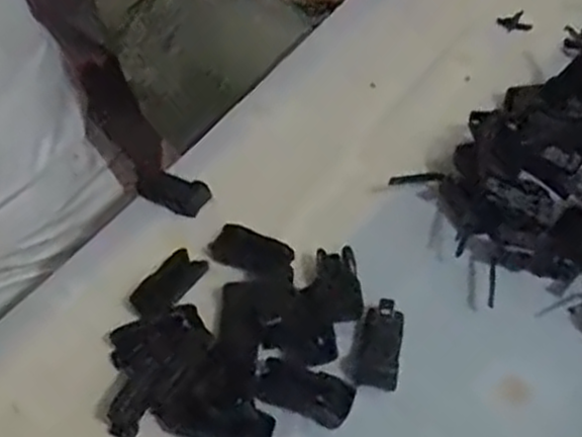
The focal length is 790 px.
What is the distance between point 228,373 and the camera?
0.381 m

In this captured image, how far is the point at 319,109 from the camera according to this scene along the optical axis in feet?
1.772

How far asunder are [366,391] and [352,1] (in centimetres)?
36.7

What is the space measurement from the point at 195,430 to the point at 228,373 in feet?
0.109

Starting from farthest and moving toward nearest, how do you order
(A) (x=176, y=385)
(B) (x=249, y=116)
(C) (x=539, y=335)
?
(B) (x=249, y=116), (C) (x=539, y=335), (A) (x=176, y=385)

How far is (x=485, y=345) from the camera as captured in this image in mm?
405

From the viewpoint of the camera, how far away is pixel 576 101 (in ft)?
1.686

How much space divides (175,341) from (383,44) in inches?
12.03

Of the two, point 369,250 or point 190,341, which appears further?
point 369,250

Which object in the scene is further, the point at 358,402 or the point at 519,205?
the point at 519,205

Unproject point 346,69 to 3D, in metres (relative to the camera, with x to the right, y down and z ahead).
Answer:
(0.040, -0.108, 0.574)

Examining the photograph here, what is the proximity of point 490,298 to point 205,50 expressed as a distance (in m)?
0.558

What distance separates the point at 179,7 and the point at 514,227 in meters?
0.531

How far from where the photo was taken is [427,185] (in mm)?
489

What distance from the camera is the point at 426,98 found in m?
0.553

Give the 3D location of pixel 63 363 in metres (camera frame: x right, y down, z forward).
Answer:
(-0.116, 0.074, 0.395)

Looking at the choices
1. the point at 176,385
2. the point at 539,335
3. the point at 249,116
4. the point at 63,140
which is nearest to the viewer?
the point at 176,385

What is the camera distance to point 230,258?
0.444 meters

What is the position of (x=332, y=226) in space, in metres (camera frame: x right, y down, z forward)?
(0.025, 0.004, 0.463)

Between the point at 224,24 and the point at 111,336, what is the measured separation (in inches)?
21.52

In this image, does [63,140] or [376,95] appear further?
[63,140]

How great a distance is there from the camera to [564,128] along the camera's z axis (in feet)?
1.624

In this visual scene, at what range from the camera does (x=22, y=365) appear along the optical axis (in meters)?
0.392
